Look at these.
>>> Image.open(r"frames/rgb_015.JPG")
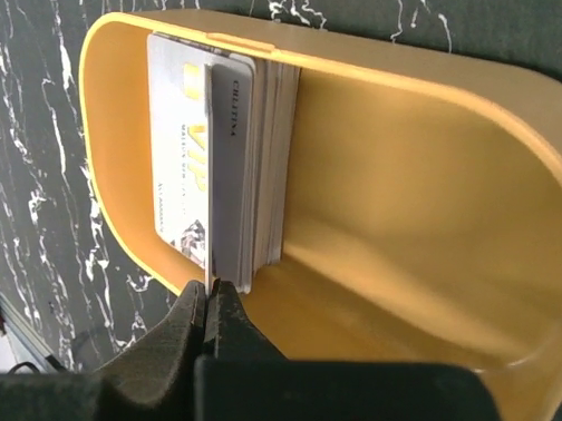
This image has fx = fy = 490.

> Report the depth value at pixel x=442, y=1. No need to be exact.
Around 132 mm
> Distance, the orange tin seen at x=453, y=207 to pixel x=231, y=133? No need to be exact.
Around 71 mm
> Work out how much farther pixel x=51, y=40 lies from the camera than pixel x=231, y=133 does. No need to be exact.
Around 135 mm
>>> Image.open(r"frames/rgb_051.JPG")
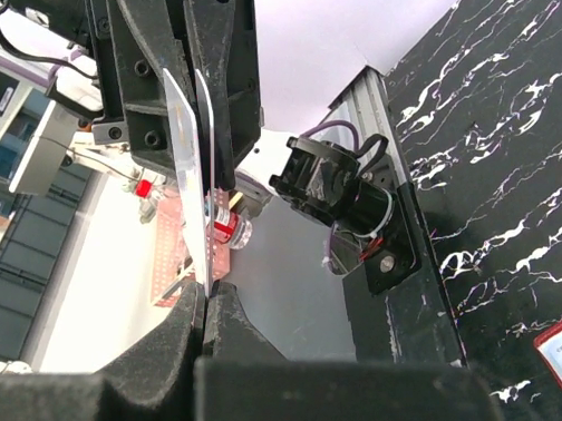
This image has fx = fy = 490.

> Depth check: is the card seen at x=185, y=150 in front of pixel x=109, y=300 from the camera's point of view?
Yes
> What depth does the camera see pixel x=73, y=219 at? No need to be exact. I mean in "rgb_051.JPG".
Around 2624 mm
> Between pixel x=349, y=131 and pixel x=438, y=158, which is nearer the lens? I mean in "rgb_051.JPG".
Pixel x=438, y=158
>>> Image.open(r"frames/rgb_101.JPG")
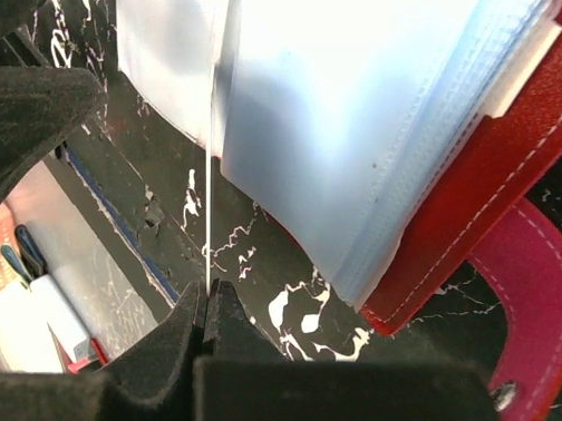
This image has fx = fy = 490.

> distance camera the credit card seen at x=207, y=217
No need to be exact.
Around 213 mm
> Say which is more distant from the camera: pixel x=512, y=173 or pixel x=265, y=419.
Pixel x=512, y=173
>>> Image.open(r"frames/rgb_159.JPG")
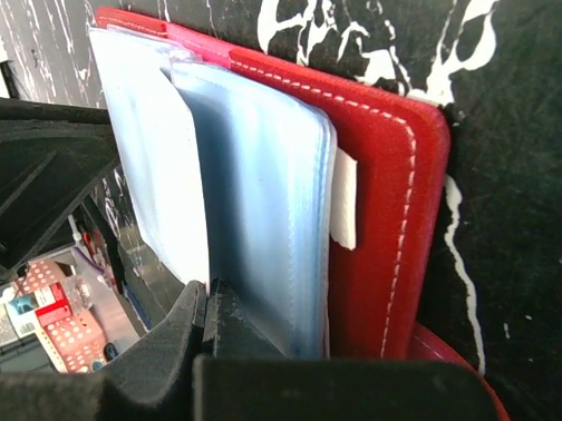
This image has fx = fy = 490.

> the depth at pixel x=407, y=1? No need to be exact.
Around 73 mm
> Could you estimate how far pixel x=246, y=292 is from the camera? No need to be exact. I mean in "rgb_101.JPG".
Around 213 mm
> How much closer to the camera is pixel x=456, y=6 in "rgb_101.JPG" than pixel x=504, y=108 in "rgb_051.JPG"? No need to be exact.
431 mm
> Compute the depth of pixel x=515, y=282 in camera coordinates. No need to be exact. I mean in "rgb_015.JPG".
Around 137 mm
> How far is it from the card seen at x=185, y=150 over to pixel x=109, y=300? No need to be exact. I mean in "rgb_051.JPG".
Around 1974 mm
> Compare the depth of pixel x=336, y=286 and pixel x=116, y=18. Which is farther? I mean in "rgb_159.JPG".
Pixel x=116, y=18
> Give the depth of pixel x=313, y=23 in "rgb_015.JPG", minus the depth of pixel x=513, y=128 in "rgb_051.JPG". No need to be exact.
-337 mm
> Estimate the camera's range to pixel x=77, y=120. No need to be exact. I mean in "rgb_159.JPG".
Around 204 mm
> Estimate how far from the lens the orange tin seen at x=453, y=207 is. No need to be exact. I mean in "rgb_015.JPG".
Around 142 mm
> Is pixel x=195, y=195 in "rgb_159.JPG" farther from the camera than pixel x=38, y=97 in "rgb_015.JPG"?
No
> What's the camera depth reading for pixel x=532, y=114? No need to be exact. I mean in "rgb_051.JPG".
Around 488 mm
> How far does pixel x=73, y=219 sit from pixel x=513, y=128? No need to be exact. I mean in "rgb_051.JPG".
Around 2549 mm
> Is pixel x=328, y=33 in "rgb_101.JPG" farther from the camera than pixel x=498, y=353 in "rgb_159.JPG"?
Yes
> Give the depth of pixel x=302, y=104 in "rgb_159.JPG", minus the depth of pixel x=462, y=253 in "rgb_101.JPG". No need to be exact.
-22 mm
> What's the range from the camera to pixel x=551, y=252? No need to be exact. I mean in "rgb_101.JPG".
Around 98 mm
